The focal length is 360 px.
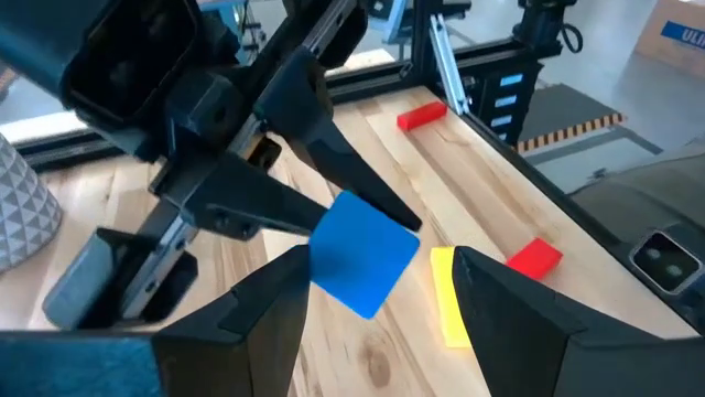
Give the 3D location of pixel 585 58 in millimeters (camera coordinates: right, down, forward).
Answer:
(1743, -1078, 2669)

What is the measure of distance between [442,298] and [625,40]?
11.779 ft

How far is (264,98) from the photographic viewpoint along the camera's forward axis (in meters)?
0.131

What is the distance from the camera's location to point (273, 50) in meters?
0.148

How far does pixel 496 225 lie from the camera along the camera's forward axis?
0.381 metres

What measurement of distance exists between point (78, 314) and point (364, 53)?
708mm

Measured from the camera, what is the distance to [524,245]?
359mm

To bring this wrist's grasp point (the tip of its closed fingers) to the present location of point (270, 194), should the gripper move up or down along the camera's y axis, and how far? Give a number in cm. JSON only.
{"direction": "up", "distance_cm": 2.2}

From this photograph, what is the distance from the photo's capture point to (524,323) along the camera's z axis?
72 millimetres

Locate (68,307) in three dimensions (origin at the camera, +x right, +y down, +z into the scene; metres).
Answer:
(-0.096, 0.035, 0.119)

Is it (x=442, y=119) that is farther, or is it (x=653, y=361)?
(x=442, y=119)

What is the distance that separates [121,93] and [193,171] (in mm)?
33

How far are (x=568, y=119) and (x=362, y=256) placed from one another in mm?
2382

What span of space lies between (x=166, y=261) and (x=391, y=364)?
204mm

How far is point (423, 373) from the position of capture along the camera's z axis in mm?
278

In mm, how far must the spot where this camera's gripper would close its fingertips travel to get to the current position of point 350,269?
12

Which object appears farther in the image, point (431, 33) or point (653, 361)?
point (431, 33)

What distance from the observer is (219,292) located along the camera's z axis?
343mm

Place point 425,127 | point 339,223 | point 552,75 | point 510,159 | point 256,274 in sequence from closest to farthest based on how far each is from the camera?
point 256,274 → point 339,223 → point 510,159 → point 425,127 → point 552,75

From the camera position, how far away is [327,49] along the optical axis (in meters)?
0.185

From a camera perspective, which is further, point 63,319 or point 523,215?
point 523,215

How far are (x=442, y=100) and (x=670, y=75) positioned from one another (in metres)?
2.785

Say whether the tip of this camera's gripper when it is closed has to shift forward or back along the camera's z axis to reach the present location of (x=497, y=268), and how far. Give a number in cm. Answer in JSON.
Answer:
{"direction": "back", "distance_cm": 2.1}

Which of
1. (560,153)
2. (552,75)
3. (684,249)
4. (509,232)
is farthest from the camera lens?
(552,75)

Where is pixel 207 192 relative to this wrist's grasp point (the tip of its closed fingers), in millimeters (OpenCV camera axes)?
(-61, -22, 14)

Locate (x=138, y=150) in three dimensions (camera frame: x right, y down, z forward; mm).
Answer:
(-78, -18, 127)

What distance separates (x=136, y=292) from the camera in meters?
0.140
